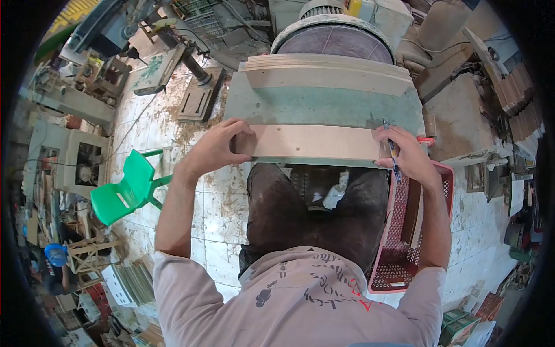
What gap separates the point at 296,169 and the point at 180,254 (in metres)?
0.752

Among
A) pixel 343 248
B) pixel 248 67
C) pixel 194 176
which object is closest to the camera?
pixel 194 176

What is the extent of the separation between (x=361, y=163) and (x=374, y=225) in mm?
223

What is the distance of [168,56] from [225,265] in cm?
118.0

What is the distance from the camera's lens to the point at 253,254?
45.8 cm

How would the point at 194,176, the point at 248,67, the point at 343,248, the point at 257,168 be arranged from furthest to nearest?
the point at 257,168 → the point at 343,248 → the point at 248,67 → the point at 194,176

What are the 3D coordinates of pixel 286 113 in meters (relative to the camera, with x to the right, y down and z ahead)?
(0.017, -0.138, 0.370)

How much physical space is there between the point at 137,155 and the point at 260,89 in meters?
0.851

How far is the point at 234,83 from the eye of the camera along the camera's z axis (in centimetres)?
39.1

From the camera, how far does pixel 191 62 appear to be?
0.834 metres

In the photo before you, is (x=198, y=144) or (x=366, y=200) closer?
(x=198, y=144)

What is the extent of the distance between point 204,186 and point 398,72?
1077 millimetres

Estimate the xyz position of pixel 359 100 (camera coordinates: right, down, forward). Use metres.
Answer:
(0.187, -0.180, 0.355)

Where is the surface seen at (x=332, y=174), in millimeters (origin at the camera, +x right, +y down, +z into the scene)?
(292, -16, 941)

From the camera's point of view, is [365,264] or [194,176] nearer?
[194,176]

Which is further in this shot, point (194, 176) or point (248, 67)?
point (248, 67)

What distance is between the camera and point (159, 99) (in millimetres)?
1122

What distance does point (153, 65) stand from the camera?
565 millimetres

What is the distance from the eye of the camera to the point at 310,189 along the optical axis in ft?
3.121

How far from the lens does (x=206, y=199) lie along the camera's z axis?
1008mm

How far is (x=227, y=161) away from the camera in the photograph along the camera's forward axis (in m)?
0.318

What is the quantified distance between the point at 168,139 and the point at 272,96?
1049mm

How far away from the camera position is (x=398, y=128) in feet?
0.961
